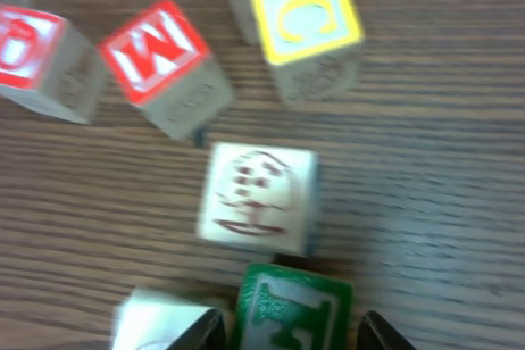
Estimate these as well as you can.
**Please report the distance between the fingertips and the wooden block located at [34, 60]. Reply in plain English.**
124 mm in a straight line.

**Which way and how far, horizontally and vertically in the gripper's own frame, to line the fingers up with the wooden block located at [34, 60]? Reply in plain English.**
It's 88 mm to the left and 61 mm up in the gripper's frame.

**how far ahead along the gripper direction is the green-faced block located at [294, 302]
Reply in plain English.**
Roughly 5 mm ahead of the tips.

